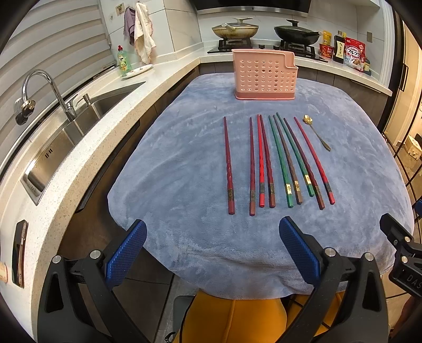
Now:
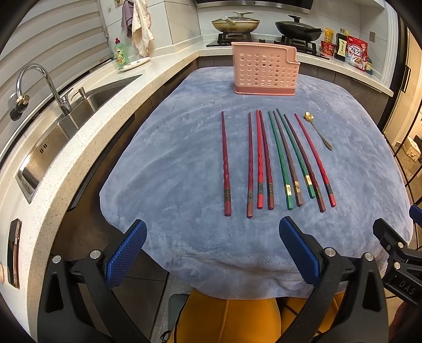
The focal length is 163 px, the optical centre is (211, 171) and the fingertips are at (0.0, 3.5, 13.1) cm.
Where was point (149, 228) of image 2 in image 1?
[157, 227]
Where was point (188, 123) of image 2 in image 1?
[192, 128]
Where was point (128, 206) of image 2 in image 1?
[136, 206]
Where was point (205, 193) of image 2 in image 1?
[210, 193]
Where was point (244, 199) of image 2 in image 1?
[247, 198]
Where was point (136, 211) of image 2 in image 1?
[144, 211]
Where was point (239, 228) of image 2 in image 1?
[242, 225]
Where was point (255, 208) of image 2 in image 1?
[257, 206]
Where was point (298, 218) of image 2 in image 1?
[298, 215]
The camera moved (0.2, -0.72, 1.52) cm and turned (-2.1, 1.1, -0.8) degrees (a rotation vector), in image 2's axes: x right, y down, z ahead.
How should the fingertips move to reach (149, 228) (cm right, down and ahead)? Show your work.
Match in image 1: (157, 227)
Lens distortion: small
With the camera's turn undone = (157, 227) rotated by (2.1, -1.1, 0.8) degrees = (153, 220)
Disparity in y = 220 − 228 = -8 px, too small to triangulate
Depth ≈ 20.9 cm
Right of the camera ≈ -8.8 cm
Down from the camera ≈ 8.1 cm
From the fingertips = (right, down, depth) − fingertips = (-8.8, 8.1, 20.9) − (0.0, 3.5, 13.1) = (-8.8, 4.6, 7.8) cm
Between the fingers? no
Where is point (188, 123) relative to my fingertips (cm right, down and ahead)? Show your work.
Match in image 1: (192, 128)
Lens distortion: small
With the camera's turn undone = (192, 128) rotated by (2.1, -1.1, 0.8) degrees = (189, 121)
Disparity in y = 121 − 123 = -2 px, too small to triangulate
Depth ≈ 34.4 cm
Right of the camera ≈ -5.1 cm
Down from the camera ≈ -10.6 cm
From the fingertips = (right, down, depth) − fingertips = (-5.1, -10.6, 34.4) − (0.0, 3.5, 13.1) = (-5.1, -14.1, 21.3) cm
Between the fingers? no
